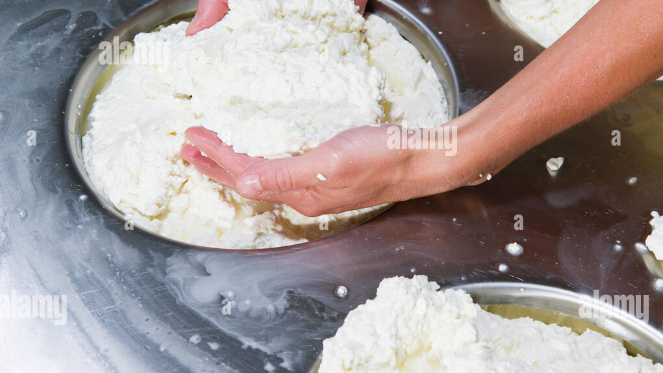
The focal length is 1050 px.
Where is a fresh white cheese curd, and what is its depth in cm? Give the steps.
Location: (249, 110)
Endpoints: (92, 175), (411, 43)
Apparent size = √((411 − 92)² + (175 − 43)²) = 345 px
Actual size ≈ 23.0 cm
Depth = focal length × actual size / apparent size = 1050 × 23.0 / 345 = 70.0 cm
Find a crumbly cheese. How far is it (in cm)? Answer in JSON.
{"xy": [486, 367], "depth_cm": 57.6}
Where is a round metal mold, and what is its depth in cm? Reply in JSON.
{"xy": [570, 308], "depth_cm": 65.5}
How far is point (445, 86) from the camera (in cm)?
77.9
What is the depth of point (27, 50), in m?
0.76
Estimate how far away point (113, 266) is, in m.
0.65
